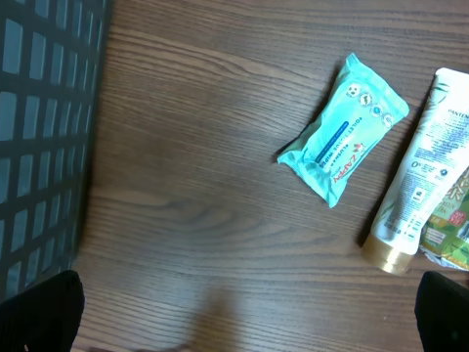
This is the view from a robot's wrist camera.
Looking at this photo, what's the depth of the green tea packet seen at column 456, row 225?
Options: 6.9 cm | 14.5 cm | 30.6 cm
30.6 cm
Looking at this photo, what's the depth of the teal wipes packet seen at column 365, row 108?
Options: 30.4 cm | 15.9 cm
30.4 cm
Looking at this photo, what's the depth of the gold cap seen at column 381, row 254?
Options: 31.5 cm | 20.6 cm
31.5 cm
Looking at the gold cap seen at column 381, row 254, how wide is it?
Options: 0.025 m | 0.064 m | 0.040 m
0.025 m
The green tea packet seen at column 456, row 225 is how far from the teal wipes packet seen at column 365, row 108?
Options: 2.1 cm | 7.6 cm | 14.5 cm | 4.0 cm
14.5 cm
